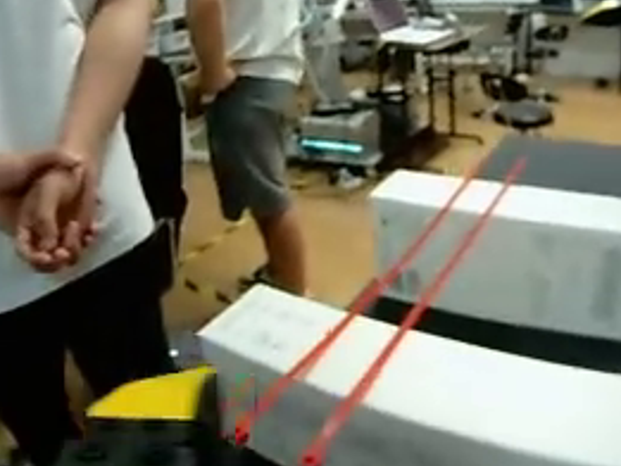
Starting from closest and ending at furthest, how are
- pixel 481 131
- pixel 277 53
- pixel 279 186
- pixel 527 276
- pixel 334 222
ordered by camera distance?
1. pixel 527 276
2. pixel 277 53
3. pixel 279 186
4. pixel 334 222
5. pixel 481 131

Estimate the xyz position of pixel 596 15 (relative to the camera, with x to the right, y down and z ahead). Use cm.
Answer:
(30.6, -23.9, 45.2)

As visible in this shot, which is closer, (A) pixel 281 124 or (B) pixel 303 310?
(B) pixel 303 310

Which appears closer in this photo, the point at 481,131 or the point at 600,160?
the point at 600,160

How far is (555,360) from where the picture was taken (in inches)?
14.53

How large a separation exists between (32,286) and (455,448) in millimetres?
548

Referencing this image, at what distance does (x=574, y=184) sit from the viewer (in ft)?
2.128

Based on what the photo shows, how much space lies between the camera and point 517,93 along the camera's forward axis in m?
2.106

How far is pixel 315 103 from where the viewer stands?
9.680 ft

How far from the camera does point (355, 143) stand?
2.724 meters

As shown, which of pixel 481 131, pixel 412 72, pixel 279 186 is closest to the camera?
pixel 279 186

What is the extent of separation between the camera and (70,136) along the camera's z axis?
1.696ft

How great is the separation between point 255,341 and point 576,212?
26.4 cm

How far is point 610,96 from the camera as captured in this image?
3720 millimetres

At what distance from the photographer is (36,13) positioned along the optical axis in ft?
1.577

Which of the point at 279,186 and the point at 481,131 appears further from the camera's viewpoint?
the point at 481,131

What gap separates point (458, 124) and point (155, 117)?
8.834 feet

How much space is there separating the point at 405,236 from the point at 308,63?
2.637 meters

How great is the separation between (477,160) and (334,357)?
109.81 inches

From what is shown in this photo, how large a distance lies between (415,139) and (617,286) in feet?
9.256

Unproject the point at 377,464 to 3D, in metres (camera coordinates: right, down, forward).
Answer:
(0.029, 0.128, 0.256)

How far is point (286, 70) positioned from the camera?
1334mm

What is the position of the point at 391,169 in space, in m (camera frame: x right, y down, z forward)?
(0.455, -0.355, 2.811)
